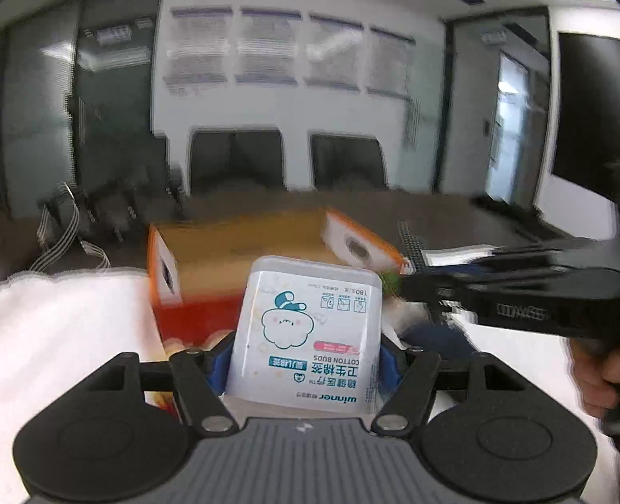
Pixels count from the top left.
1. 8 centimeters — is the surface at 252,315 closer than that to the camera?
no
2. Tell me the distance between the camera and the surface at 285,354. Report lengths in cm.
11.2 centimeters
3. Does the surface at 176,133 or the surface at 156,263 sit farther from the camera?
the surface at 176,133
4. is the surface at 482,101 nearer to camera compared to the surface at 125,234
no
